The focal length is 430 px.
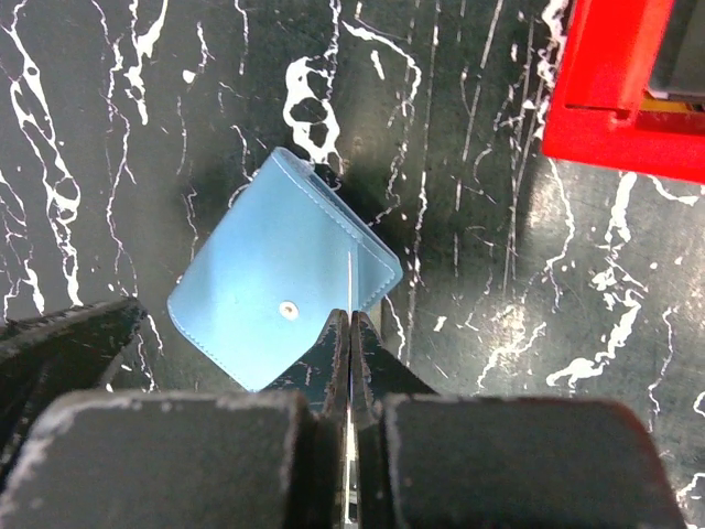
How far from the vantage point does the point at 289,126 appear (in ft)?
0.630

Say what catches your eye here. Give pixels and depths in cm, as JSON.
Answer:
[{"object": "dark grey card", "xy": [678, 68], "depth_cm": 12.3}]

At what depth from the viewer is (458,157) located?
17.5 centimetres

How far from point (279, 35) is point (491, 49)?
0.088m

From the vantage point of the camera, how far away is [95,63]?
212 millimetres

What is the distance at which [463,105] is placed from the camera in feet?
0.553

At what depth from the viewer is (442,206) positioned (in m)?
0.183

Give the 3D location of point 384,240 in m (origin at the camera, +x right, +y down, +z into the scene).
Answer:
(0.013, -0.013, 0.195)

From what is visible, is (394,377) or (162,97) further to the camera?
(162,97)

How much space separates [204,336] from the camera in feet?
0.701

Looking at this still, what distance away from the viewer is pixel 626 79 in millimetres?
115

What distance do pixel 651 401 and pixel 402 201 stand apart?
5.33 inches

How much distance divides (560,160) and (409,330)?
97 mm

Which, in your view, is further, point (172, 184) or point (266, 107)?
point (172, 184)

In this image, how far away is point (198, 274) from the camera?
8.17 inches

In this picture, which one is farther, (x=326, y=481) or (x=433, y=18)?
(x=433, y=18)

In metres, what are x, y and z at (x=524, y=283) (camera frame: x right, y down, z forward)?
(0.071, 0.006, 0.182)

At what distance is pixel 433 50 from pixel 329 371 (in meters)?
0.134
